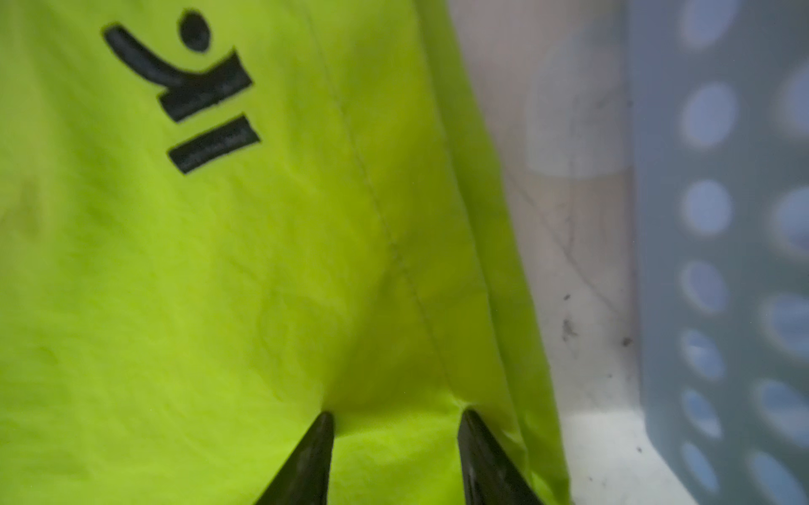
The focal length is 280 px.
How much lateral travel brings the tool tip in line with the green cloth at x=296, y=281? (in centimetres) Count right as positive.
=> -3
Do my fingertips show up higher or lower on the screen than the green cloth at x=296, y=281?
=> lower
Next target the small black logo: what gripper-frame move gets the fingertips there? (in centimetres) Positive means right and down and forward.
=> [-5, -9, 2]
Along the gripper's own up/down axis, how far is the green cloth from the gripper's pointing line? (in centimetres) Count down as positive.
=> -5
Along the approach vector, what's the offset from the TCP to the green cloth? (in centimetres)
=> 1
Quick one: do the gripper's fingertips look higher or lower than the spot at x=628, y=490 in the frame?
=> higher
